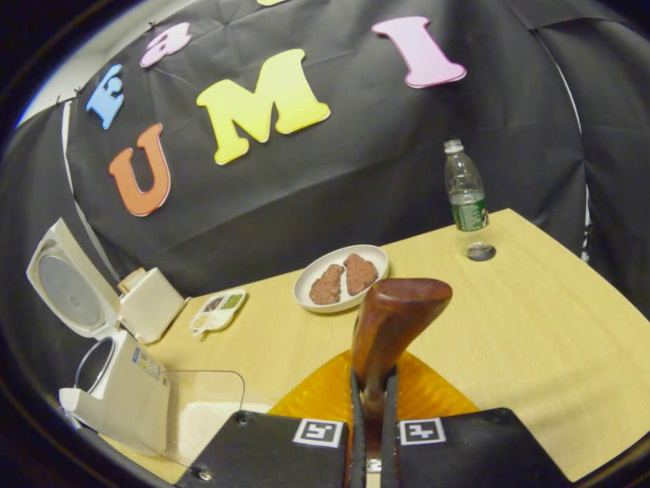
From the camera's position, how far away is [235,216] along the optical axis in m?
0.706

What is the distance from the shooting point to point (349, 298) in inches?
16.92

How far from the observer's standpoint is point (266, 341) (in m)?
0.413

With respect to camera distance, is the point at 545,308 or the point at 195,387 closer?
the point at 545,308

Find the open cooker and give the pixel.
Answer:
(119, 388)

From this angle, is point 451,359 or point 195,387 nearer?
point 451,359

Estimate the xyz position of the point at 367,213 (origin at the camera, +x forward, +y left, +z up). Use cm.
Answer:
(65.1, -10.6, 8.8)

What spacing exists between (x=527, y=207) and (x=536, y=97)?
38.5 cm

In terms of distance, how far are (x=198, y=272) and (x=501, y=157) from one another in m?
0.990

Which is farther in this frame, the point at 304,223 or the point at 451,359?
the point at 304,223

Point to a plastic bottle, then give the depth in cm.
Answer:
[465,191], 33.7 cm

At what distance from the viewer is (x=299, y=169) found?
0.635 metres

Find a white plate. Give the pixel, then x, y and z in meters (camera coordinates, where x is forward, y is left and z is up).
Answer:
(339, 276), at (0.509, -0.029, -0.072)

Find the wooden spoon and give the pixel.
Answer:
(391,324)

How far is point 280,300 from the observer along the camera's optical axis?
530 millimetres

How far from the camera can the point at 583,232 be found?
1.760 feet

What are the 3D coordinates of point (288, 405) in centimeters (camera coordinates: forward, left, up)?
(8.3, 1.8, -7.1)

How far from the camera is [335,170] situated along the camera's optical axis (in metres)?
0.620

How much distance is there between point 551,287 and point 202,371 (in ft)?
1.958

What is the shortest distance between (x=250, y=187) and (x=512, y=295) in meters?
0.656

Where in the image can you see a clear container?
[207,412]

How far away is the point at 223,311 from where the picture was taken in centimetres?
56.2
